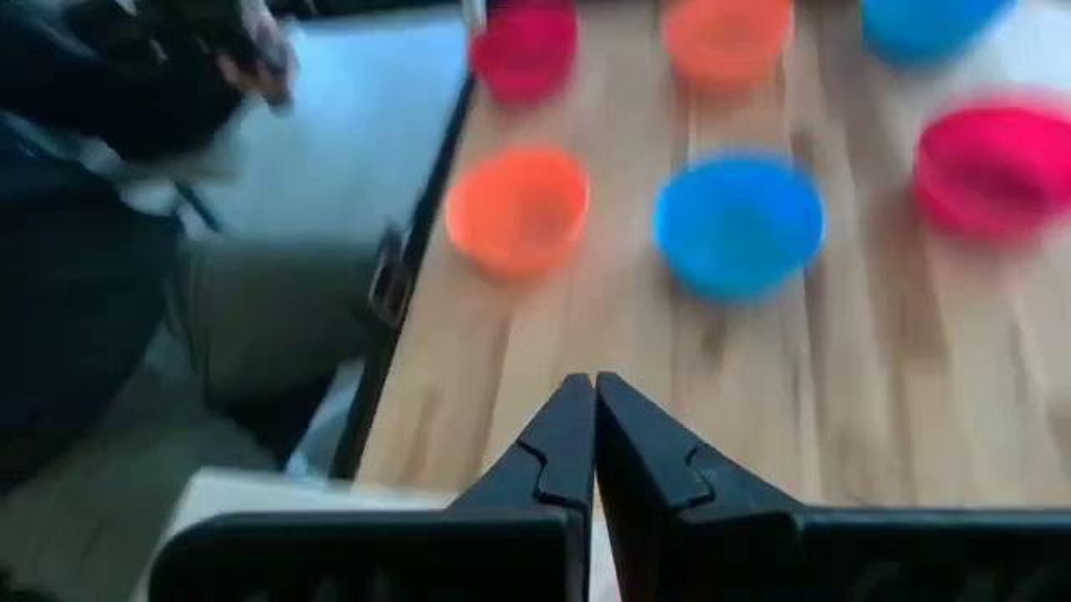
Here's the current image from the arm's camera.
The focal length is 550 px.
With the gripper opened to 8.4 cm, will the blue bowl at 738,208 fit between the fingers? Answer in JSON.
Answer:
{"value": false}
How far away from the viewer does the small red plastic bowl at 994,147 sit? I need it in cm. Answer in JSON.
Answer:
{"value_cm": 42.1}
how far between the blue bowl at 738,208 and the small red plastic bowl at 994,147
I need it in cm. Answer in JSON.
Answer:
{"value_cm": 20.0}
